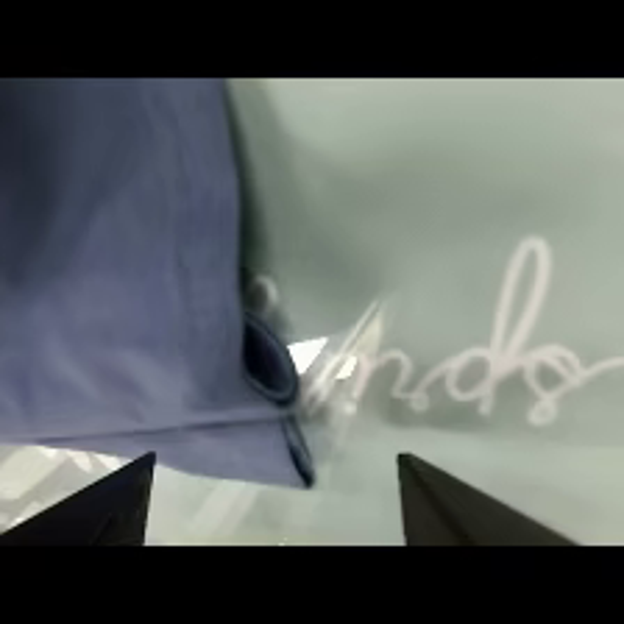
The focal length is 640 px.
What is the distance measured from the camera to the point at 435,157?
5.42 inches

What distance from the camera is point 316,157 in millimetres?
152

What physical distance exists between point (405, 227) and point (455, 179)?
0.056ft

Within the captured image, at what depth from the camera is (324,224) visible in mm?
161

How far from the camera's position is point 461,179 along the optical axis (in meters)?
0.138

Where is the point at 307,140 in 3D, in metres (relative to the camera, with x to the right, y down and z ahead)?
(0.009, -0.049, 0.150)

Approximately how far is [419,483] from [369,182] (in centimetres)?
8.2

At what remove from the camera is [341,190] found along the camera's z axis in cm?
15.3

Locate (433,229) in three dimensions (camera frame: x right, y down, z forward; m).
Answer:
(0.038, -0.027, 0.148)

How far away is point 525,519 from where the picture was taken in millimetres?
144

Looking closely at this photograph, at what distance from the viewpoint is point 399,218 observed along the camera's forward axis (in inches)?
5.92

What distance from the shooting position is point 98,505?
151 mm

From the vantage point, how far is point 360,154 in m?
0.146

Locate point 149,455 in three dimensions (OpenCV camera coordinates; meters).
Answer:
(-0.036, 0.033, 0.191)

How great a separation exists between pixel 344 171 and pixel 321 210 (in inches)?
0.50

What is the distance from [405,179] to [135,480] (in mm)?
103
